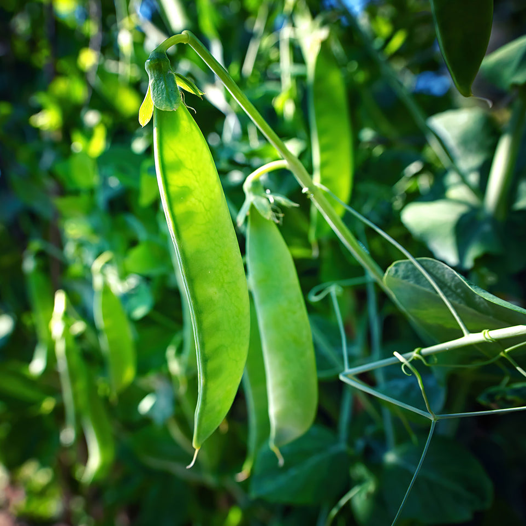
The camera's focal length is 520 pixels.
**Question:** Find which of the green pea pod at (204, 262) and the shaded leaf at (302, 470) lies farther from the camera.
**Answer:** the shaded leaf

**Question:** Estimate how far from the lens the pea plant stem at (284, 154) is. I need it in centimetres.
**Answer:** 12.5 cm

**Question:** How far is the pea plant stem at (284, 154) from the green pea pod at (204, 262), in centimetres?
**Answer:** 3.4 cm

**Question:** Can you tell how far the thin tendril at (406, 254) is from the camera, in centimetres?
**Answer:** 12.4 cm

